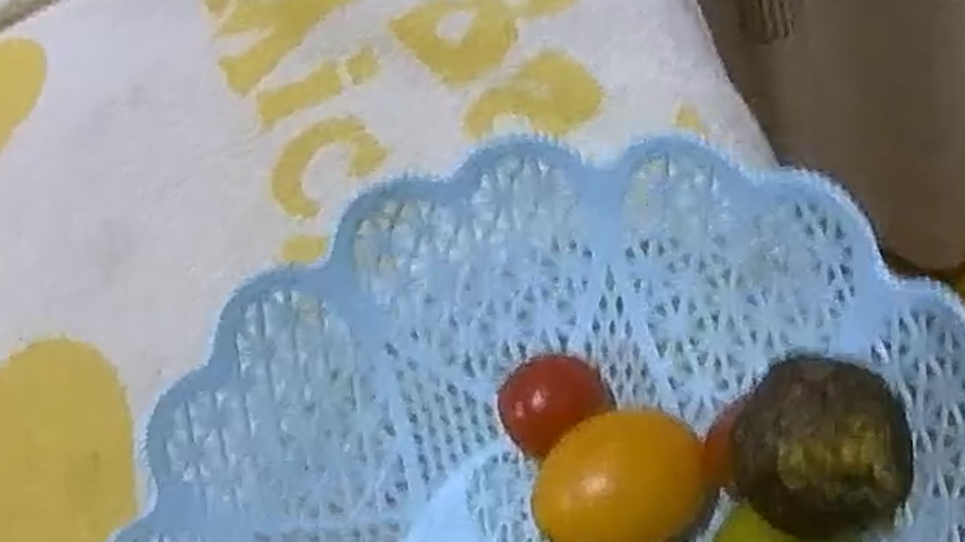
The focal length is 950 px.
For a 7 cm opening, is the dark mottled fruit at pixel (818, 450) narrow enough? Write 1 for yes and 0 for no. 1
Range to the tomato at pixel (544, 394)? 23.8 cm
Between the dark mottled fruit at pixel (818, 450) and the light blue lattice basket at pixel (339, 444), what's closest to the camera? the dark mottled fruit
